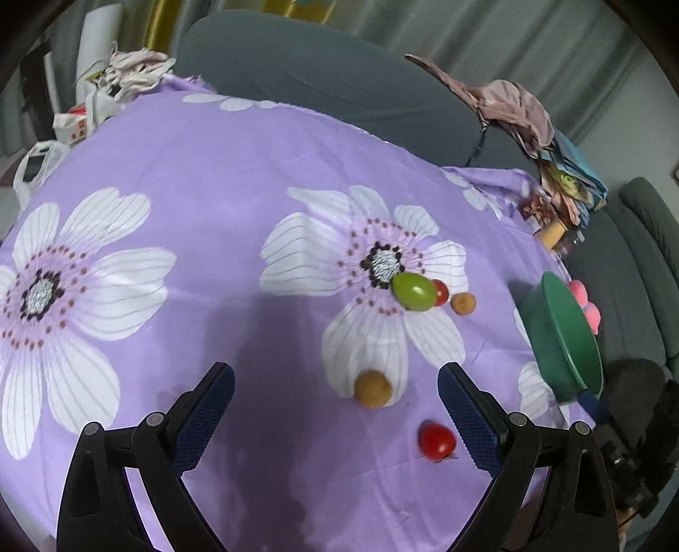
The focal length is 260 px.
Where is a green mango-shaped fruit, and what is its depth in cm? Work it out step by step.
Location: (416, 292)
Opposite edges: (411, 310), (416, 273)
Size in the image = sqrt((416 - 411)**2 + (310 - 273)**2) = 37 px
True size ~ 3.5 cm
Depth = focal length * true size / size in the image = 260 * 3.5 / 37 = 24.6 cm
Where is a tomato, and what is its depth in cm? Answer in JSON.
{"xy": [437, 439], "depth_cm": 16.1}
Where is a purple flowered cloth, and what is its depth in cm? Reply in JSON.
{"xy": [241, 232], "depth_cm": 20.9}
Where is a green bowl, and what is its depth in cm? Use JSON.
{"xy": [557, 332], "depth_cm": 21.6}
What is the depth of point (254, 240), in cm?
20.4
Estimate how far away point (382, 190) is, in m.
0.334
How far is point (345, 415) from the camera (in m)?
0.161
